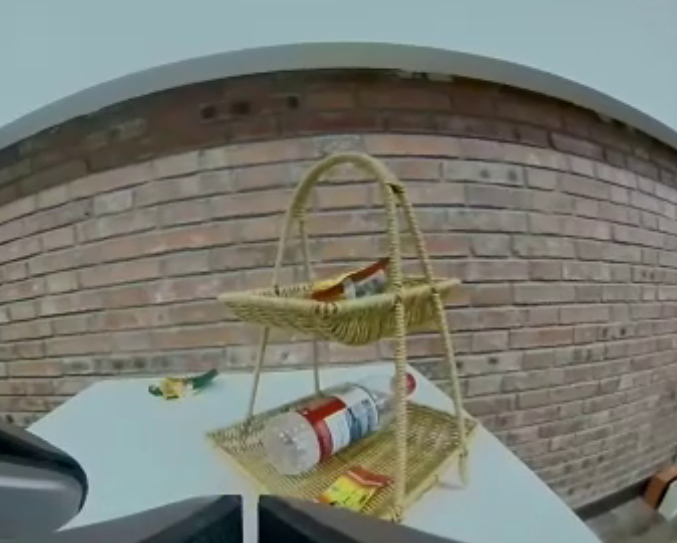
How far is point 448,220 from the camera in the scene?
2.473 feet

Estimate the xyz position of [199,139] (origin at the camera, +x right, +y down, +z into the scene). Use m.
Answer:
(-0.295, -0.317, 0.652)

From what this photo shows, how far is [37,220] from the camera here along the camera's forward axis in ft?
1.866

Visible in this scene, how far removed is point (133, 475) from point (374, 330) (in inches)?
13.81

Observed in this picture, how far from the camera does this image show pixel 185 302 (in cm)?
64.3

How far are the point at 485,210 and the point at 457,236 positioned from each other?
0.103 m

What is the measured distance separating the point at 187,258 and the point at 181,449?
17.32 inches

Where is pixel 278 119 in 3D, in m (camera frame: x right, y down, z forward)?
(-0.119, -0.348, 0.684)

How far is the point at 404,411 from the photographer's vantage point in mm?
214

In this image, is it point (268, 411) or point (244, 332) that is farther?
point (244, 332)

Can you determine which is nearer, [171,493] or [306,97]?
[171,493]

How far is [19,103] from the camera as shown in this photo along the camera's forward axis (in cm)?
44.9

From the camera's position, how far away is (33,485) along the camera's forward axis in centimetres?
5.2

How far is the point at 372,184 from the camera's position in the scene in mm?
721

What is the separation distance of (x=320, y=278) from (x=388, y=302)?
476mm

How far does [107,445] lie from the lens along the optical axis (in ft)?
1.051

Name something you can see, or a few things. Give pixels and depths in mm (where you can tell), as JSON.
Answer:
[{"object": "bottle", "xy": [332, 419], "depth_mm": 299}, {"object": "two-tier wicker basket", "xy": [358, 377]}, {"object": "table", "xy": [139, 437], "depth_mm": 355}]

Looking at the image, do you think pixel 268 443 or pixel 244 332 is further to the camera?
pixel 244 332
